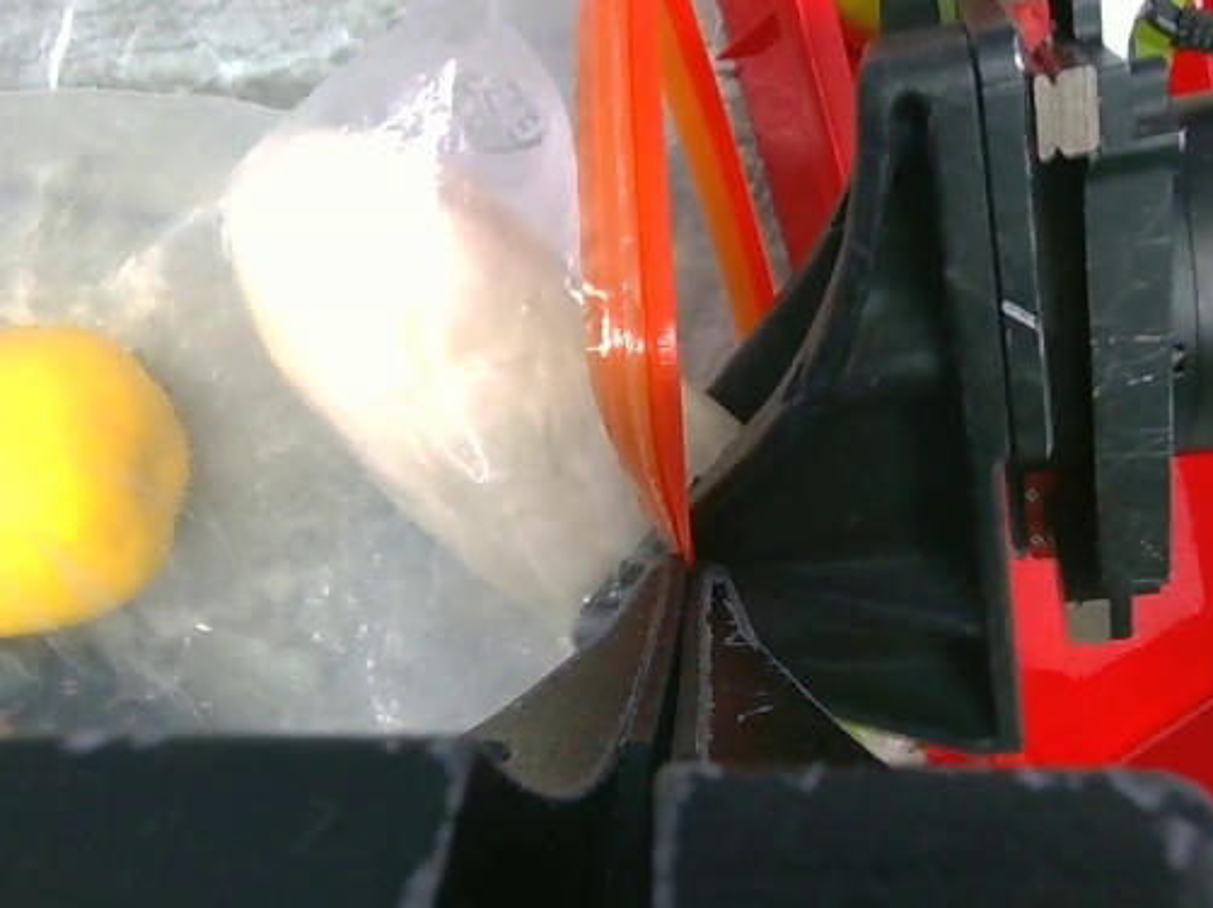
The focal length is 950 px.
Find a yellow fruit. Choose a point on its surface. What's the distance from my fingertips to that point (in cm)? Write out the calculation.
Where the fingertips would meet: at (693, 582), depth ≈ 14.9 cm
Yellow fruit: at (76, 462), depth ≈ 21.9 cm
Ahead = object depth - fingertip depth = 21.9 - 14.9 = 7.0 cm
Right of the fingertips ≈ -14.7 cm
Down from the fingertips ≈ -1.9 cm
Distance = √(ahead² + right² + down²) = √(7.0² + (-14.7)² + (-1.9)²) = 16.4 cm
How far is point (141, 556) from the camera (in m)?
0.23
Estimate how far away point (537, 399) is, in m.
0.16
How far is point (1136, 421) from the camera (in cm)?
12.6
